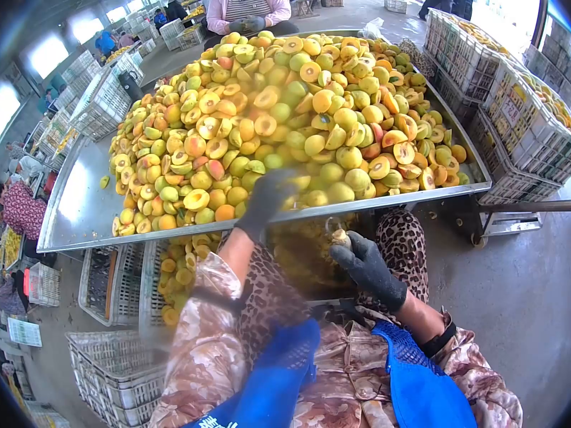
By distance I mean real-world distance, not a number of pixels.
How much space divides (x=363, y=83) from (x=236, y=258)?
22.04 inches

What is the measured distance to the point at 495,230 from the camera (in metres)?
0.646

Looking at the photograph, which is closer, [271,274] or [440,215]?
[271,274]

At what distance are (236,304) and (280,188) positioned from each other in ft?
0.865

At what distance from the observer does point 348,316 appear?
0.390 m

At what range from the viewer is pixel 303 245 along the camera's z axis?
741 millimetres

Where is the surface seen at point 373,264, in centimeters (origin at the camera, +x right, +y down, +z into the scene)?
(13.5, 7.8, 31.4)

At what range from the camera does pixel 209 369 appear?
199 mm

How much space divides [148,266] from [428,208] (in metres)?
1.258

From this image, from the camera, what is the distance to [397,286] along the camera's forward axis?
0.982 feet

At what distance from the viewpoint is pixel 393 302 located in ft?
0.972

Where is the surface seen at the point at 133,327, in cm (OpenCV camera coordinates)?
(-71.2, 52.1, 73.1)

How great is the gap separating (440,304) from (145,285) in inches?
47.54

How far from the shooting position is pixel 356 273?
0.320 meters

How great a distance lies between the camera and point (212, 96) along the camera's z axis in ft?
1.916

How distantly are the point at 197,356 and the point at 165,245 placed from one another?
29.19 inches

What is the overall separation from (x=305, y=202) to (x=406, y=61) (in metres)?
0.818

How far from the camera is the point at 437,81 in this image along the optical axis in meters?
0.766

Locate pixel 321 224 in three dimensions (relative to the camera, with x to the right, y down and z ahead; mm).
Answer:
(121, 37, 739)
